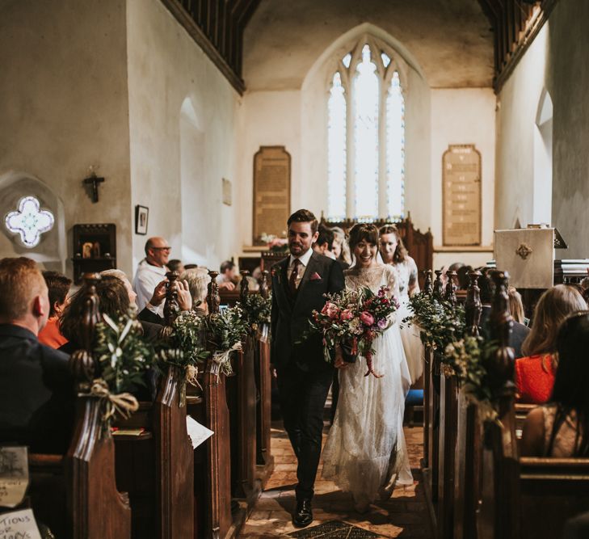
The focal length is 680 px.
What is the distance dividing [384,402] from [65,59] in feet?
20.6

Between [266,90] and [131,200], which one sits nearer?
[131,200]

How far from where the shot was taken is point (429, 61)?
13.7 meters

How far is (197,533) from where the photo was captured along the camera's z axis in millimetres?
3340

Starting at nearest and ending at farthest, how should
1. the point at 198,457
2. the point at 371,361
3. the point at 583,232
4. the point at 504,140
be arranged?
the point at 198,457 < the point at 371,361 < the point at 583,232 < the point at 504,140

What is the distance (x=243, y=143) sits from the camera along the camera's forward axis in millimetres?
14109

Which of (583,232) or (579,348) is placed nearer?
(579,348)

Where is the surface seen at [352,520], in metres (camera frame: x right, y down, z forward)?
(0.33, 1.41, 3.85)

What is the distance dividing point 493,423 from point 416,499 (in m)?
2.42

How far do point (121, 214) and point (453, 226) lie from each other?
771cm

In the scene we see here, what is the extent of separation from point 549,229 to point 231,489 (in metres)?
3.27

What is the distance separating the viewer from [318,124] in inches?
567

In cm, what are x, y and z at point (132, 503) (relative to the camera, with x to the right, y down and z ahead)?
(-62, 90, 263)

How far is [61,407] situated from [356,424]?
224 centimetres

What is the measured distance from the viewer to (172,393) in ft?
8.51

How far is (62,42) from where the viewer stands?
8.22 m

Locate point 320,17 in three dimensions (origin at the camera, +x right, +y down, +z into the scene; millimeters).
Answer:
(524, -5114, 13867)

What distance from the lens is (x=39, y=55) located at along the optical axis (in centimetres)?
822

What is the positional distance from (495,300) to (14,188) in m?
7.69

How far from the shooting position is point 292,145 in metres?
14.1

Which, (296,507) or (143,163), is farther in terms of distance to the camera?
(143,163)

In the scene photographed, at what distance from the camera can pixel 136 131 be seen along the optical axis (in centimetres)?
840

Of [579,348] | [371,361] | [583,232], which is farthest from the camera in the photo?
[583,232]
